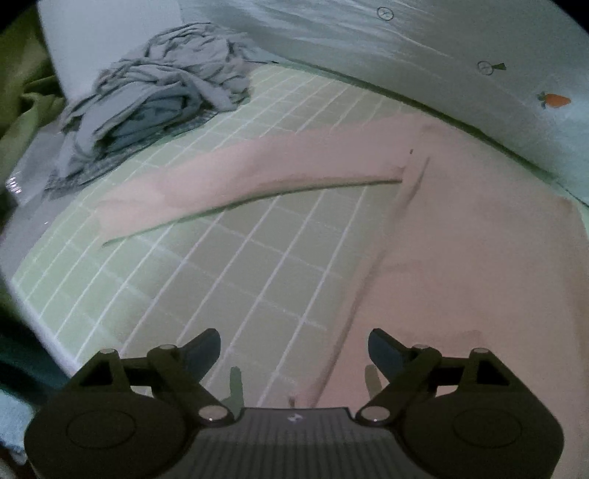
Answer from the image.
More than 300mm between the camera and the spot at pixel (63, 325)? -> no
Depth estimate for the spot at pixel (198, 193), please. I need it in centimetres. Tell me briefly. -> The camera is separated from the spot at pixel (198, 193) by 27.1cm.
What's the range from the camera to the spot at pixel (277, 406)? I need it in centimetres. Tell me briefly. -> Relative to the camera, the spot at pixel (277, 406) sits at a depth of 17.2cm.
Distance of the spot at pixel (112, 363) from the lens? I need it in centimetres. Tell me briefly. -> Looking through the camera, the spot at pixel (112, 363) is about 7.6cm away.
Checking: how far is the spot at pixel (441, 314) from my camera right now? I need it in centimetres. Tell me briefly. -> Looking through the camera, the spot at pixel (441, 314) is about 21.3cm away.
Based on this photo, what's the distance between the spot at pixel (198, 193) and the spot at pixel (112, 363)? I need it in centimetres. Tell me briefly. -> From the spot at pixel (198, 193) to the spot at pixel (112, 363) it is 22.9cm.
